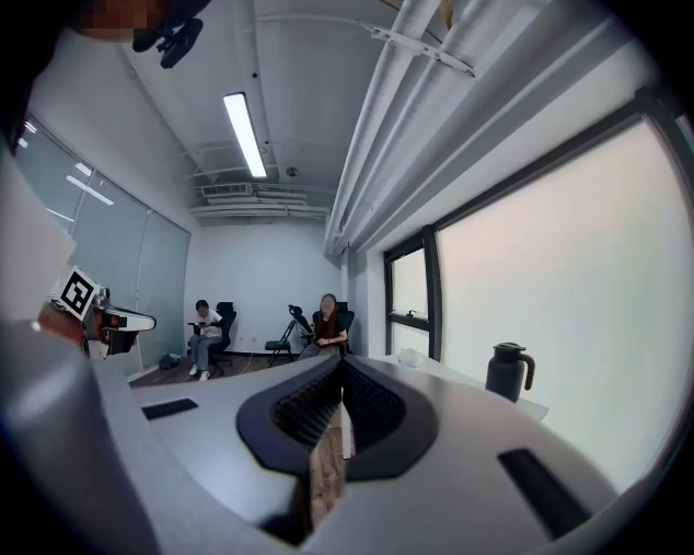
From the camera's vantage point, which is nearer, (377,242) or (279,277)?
(377,242)

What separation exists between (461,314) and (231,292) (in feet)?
11.28

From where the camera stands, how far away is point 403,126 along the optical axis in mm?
646

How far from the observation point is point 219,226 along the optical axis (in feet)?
9.19

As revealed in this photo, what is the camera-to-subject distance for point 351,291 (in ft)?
9.50

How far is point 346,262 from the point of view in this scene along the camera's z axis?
277.4cm

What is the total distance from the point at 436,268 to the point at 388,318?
1.08 metres

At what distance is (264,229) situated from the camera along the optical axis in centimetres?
298.4

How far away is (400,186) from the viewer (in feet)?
3.93

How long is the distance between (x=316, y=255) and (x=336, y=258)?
15.23 inches

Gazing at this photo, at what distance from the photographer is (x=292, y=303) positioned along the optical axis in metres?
2.94

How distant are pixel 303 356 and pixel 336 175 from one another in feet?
9.02

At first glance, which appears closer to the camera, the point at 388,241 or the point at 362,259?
the point at 388,241

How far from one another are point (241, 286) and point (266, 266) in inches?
23.93

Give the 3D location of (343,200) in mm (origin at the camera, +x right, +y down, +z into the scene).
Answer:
(-32, -656, 1343)

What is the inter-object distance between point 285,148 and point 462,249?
8.246 feet

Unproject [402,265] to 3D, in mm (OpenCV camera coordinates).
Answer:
(660, -144, 1921)

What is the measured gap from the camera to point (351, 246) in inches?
108.36

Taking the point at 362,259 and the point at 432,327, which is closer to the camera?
the point at 432,327

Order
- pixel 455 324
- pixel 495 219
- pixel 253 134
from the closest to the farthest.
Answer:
pixel 495 219 → pixel 455 324 → pixel 253 134

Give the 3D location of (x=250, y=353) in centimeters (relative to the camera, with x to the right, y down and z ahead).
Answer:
(-181.7, 142.1, 270.1)

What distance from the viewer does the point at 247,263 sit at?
9.372 ft

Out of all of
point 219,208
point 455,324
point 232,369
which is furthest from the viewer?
point 219,208
